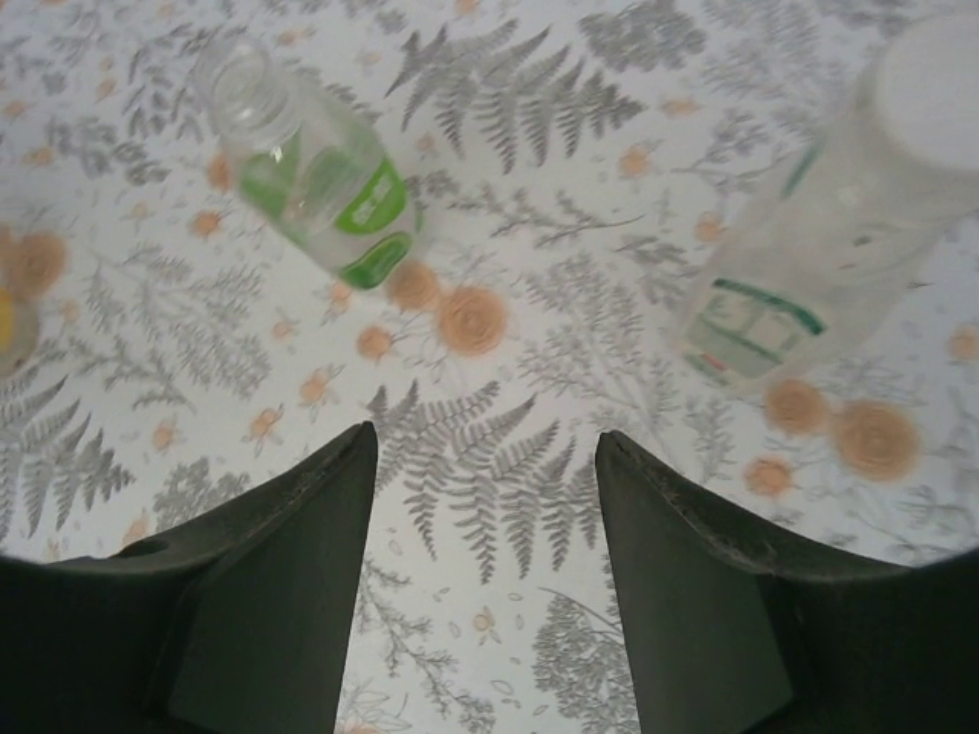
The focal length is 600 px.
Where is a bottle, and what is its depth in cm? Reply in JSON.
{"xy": [308, 161], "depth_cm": 23.1}
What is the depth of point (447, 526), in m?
0.317
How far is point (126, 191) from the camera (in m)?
0.388
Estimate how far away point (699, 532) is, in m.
0.083
